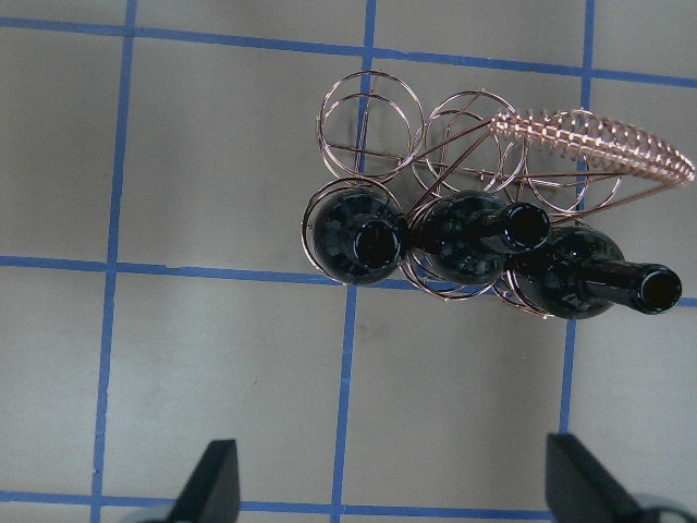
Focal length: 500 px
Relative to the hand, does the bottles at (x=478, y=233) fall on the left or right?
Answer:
Right.
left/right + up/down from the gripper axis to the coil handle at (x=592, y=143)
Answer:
Right: 8.8 cm, up: 10.3 cm.
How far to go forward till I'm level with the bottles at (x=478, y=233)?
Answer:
~17.4 cm.
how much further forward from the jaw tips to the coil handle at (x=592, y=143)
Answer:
~5.7 cm.
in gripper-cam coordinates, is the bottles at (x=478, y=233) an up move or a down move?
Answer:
Up.
